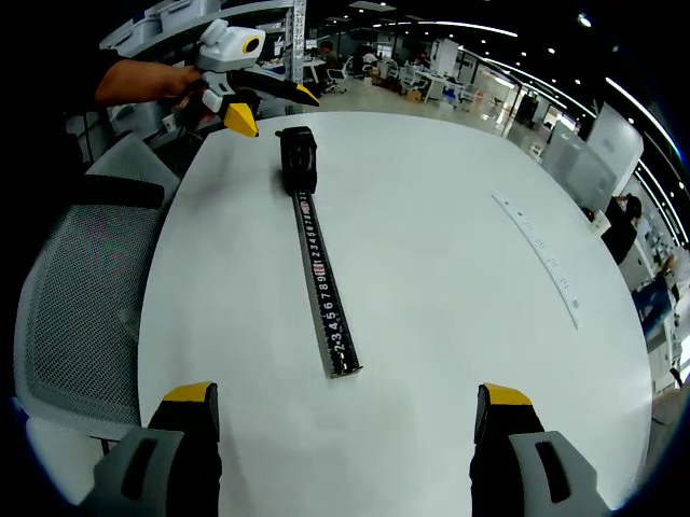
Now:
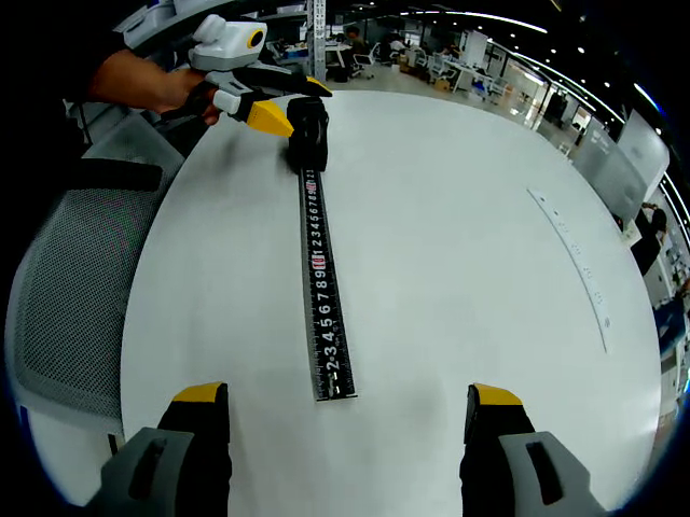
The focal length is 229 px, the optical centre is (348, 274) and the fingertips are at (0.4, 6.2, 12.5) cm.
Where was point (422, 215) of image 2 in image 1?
[400, 227]
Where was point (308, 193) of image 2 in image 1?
[303, 213]
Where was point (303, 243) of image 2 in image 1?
[304, 257]
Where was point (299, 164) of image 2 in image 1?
[292, 187]
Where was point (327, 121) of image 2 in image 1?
[315, 148]
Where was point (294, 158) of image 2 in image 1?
[289, 184]
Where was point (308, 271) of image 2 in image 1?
[312, 278]
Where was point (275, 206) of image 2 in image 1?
[272, 222]
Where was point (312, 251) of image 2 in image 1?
[313, 261]
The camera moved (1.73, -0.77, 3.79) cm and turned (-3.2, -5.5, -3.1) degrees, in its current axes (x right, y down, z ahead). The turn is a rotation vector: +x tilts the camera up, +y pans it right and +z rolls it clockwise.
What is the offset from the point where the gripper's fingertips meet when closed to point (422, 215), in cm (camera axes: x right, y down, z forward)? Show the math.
In image 1: (400, 227)
Lens distortion: small
Without the rotation = (400, 227) rotated by (3.2, 5.5, 3.1) degrees = (428, 216)
Parallax in x = 428 - 422 = 6 px, too small to triangulate
Depth ≈ 22.9 cm
Right of the camera ≈ 7.8 cm
Down from the camera ≈ -6.2 cm
Offset = (right, down, depth) - fingertips = (7.8, -6.2, 22.9) - (0.4, 6.2, 12.5) = (7.4, -12.4, 10.4) cm
If I closed now, would that point be between the fingertips? no
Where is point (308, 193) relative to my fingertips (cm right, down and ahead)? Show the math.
In image 1: (303, 213)
Lens distortion: small
Without the rotation = (303, 213) rotated by (3.2, 5.5, 3.1) degrees = (329, 198)
Parallax in x = 329 - 308 = 21 px
Pixels from centre = 329 - 348 = -19 px
Depth = (focal length · move right - pixels from centre · move ahead) / parallax = (229 · 1.73 - (-19) · 3.79) / 21 = (396.17 - (-72.01)) / 21 = 468.18 / 21 = 22.3 cm
Right of the camera ≈ -4.1 cm
Down from the camera ≈ -8.4 cm
Offset = (right, down, depth) - fingertips = (-4.1, -8.4, 22.3) - (0.4, 6.2, 12.5) = (-4.5, -14.6, 9.8) cm
If I closed now, would that point be between the fingertips? no
